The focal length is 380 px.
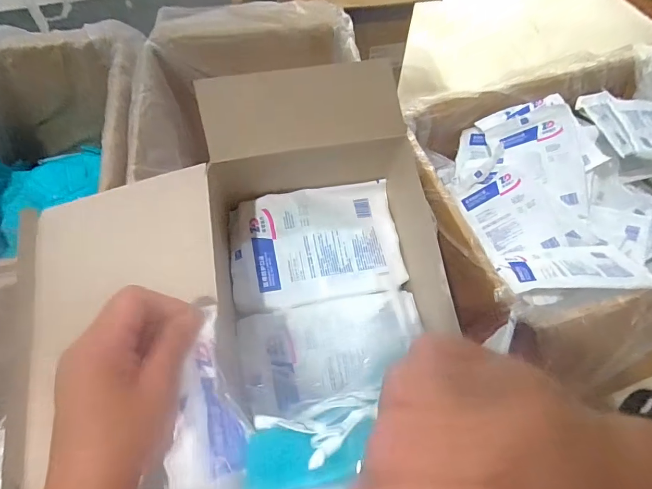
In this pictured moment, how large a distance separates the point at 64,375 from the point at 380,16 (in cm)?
139.3

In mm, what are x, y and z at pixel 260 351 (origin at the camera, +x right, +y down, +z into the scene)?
(-67, 108, 386)

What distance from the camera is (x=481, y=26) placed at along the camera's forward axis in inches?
73.93

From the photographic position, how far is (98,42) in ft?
2.64

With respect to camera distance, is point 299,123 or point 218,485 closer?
point 218,485

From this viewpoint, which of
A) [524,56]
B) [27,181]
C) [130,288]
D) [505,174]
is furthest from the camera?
[524,56]

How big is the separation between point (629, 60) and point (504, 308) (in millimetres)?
655

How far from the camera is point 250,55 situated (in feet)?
2.74

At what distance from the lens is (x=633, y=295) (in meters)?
0.50

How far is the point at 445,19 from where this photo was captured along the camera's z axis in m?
1.89

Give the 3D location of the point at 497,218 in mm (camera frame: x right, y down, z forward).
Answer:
(289, -43, 652)

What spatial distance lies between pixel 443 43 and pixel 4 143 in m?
1.88

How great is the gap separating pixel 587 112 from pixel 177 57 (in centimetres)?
80.5

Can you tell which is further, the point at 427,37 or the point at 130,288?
the point at 427,37

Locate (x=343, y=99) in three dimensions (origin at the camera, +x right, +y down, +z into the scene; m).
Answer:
(0.016, -0.132, 0.349)

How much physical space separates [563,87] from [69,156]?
3.695 feet

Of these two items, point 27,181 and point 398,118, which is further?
point 27,181

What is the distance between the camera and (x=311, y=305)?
39.4 cm

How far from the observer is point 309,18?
80.4 cm

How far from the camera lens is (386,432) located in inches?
4.86

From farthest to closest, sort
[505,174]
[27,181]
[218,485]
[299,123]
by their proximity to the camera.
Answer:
[27,181], [505,174], [299,123], [218,485]

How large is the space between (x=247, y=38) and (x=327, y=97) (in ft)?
1.93

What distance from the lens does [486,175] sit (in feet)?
2.16
